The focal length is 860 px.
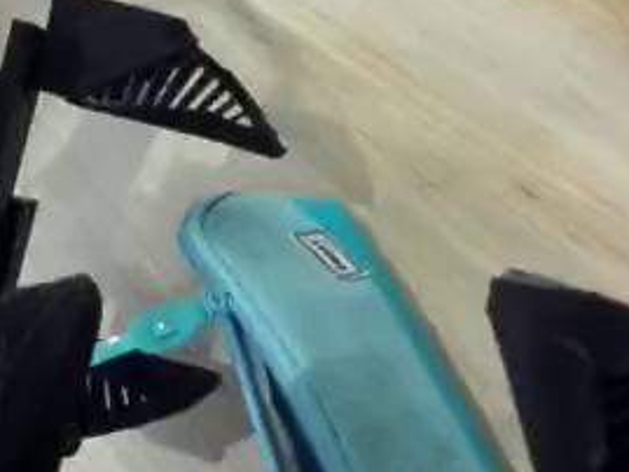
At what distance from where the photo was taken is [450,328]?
38.8cm

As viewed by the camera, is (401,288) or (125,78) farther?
(401,288)

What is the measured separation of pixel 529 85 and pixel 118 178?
0.237 metres

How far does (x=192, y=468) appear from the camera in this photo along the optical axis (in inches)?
16.70

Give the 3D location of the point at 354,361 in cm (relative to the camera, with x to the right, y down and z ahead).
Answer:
(1.5, 4.9, 33.5)

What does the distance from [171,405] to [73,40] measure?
0.498 feet

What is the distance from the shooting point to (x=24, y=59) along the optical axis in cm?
30.6

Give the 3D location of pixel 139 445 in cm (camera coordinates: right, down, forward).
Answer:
(-9.1, 10.9, 44.1)

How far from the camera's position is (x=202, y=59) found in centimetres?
33.0

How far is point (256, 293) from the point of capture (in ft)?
1.090

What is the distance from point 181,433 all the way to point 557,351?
1.010 ft

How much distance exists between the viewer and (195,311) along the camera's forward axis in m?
0.342

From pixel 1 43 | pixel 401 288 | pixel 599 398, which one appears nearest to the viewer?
pixel 599 398

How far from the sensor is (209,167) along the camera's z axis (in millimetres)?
470

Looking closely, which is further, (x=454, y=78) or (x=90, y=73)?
(x=454, y=78)

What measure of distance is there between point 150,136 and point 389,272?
17.6cm

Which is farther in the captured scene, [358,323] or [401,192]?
[401,192]

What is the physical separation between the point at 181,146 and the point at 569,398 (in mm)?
365

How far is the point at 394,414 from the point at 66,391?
0.584 ft

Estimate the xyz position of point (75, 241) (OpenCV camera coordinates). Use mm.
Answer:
(-140, 3, 496)

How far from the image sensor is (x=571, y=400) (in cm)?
14.5

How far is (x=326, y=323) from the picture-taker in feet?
1.124

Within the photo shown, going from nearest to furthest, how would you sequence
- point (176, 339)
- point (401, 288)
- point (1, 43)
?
1. point (176, 339)
2. point (401, 288)
3. point (1, 43)
